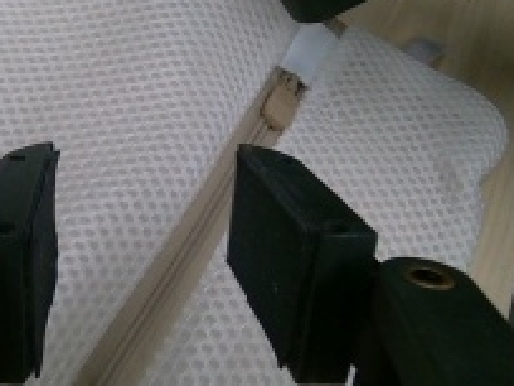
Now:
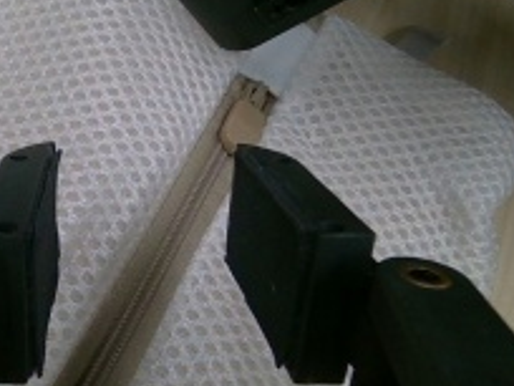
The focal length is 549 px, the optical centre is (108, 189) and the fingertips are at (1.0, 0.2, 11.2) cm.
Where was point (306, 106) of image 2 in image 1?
[329, 93]
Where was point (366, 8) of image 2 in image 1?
[379, 21]
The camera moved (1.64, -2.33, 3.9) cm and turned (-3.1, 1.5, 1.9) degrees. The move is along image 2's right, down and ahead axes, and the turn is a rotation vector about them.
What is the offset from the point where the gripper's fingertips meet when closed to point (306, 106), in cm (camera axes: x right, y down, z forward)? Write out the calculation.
In image 1: (329, 93)
Lens distortion: small
With the camera's turn undone = (329, 93) rotated by (3.1, -1.5, -1.9) degrees = (311, 56)
Shift in y = 56 - 106 = -50 px
Pixels from centre = 56 - 189 = -133 px
Depth = (focal length * move down - pixels from centre * move ahead) / shift = (549 * (-2.33) - (-133) * 3.9) / (-50) = (-1279.17 - (-518.7)) / (-50) = -760.47 / (-50) = 15.2 cm
Right of the camera = (x - centre x) * depth / focal length = (306 - 108) * 15.2 / 549 = 5.5 cm
Down from the camera = (y - centre y) * depth / focal length = (106 - 189) * 15.2 / 549 = -2.3 cm
Offset = (right, down, depth) - fingertips = (5.5, -2.3, 15.2) - (1.0, 0.2, 11.2) = (4.5, -2.5, 4.0) cm
Between the fingers? no
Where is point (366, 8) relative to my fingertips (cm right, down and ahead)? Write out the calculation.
In image 1: (379, 21)
Lens distortion: small
With the camera's turn undone = (379, 21) rotated by (3.1, -1.5, -1.9) degrees = (360, -19)
Shift in y = -19 - 8 = -27 px
Pixels from centre = -19 - 189 = -208 px
Depth = (focal length * move down - pixels from centre * move ahead) / shift = (549 * (-2.33) - (-208) * 3.9) / (-27) = (-1279.17 - (-811.2)) / (-27) = -467.97 / (-27) = 17.3 cm
Right of the camera = (x - centre x) * depth / focal length = (366 - 108) * 17.3 / 549 = 8.1 cm
Down from the camera = (y - centre y) * depth / focal length = (8 - 189) * 17.3 / 549 = -5.7 cm
Offset = (right, down, depth) - fingertips = (8.1, -5.7, 17.3) - (1.0, 0.2, 11.2) = (7.1, -5.9, 6.1) cm
Between the fingers? no
